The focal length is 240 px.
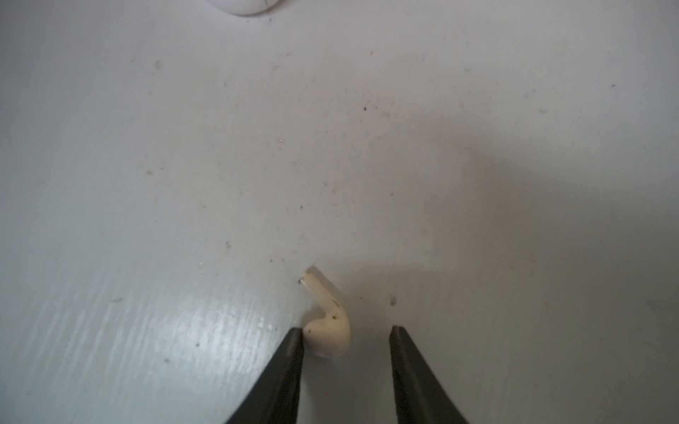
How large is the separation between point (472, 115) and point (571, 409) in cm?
12.7

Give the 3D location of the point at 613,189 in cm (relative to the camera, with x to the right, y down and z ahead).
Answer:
(12.4, -0.7, 11.2)

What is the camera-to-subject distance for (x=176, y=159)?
0.10 metres

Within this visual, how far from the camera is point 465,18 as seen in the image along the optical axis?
0.12m

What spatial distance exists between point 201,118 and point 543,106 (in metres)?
0.16

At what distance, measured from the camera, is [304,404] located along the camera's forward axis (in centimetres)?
9.7

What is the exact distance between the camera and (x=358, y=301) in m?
0.10

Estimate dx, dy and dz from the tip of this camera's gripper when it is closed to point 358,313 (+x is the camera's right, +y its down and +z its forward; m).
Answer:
(0.005, -0.007, 0.007)

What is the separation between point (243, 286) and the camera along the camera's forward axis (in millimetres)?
99

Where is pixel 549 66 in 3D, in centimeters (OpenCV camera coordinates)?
(9.8, -6.4, 11.7)

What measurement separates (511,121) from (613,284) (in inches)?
3.25

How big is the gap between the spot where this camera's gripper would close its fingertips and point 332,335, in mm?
6

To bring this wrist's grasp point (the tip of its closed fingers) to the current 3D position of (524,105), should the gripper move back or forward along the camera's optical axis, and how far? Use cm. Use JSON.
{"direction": "forward", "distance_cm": 2.0}

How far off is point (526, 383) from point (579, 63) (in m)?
0.14

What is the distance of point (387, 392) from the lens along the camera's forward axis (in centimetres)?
9.9

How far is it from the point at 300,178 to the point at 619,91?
159 mm

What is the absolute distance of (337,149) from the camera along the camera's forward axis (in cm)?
10.6

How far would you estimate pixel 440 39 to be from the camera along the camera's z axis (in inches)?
4.53

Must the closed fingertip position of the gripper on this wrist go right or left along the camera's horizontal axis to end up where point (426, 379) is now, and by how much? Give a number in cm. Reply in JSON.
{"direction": "right", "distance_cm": 2.3}

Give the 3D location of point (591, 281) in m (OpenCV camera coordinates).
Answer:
(0.109, 0.032, 0.107)

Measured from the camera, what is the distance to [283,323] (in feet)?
0.33

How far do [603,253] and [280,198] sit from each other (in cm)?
14.7
